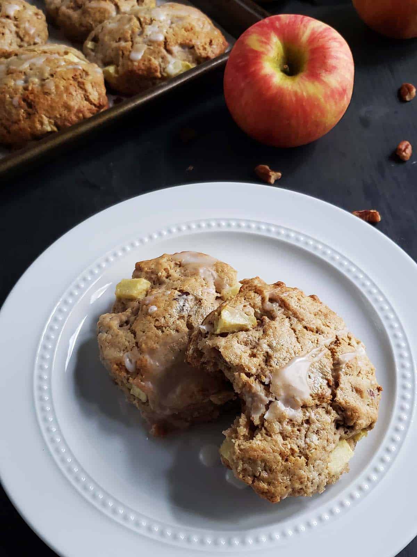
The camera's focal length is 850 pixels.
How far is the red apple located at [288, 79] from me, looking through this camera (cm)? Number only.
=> 48.8
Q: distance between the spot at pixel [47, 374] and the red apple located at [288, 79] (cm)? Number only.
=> 21.5
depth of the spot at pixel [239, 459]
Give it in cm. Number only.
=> 37.1
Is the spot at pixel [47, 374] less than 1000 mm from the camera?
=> Yes.
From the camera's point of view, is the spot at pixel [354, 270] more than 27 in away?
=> No.
